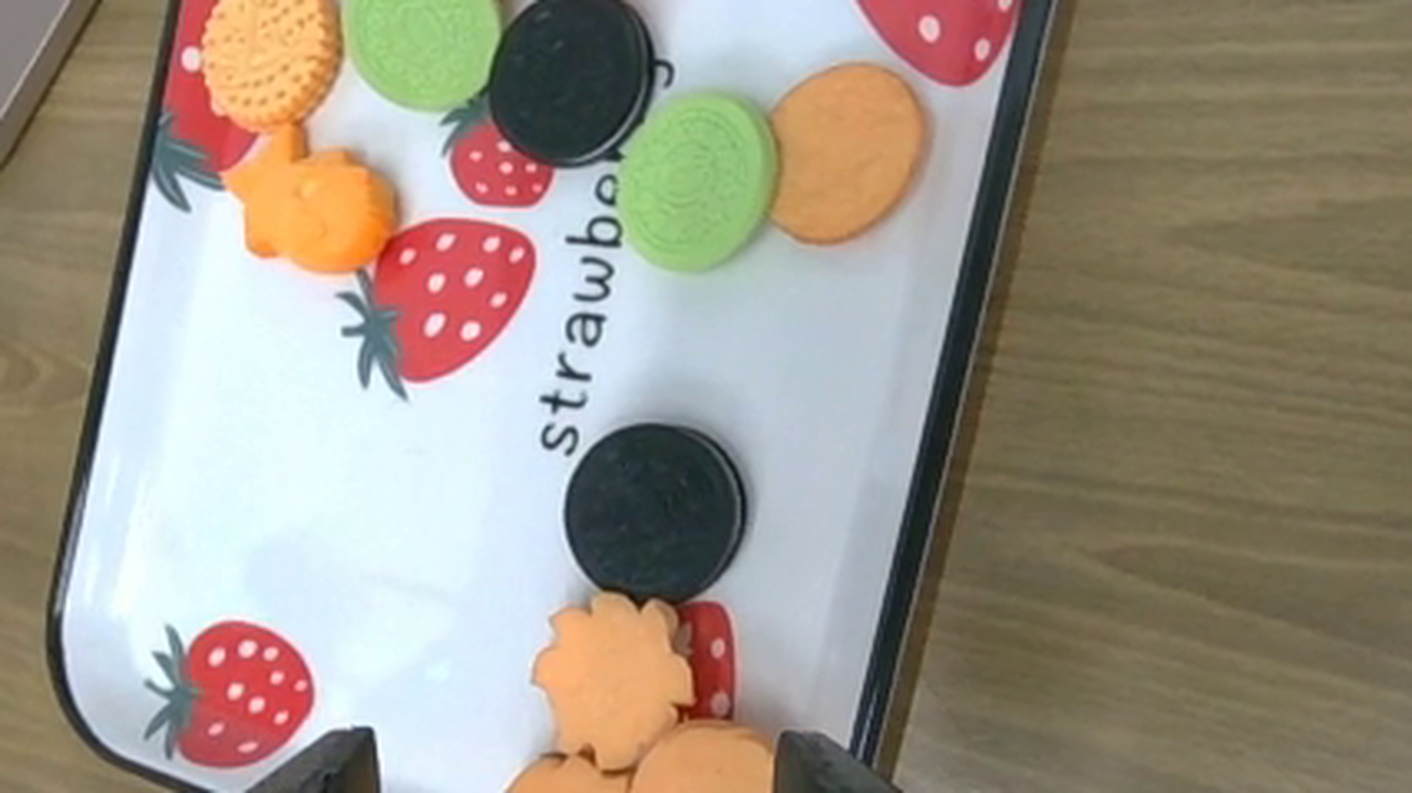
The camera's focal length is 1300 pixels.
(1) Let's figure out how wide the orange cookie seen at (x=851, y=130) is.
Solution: 3.4 cm.
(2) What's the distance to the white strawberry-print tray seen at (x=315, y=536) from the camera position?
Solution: 38.0 cm.
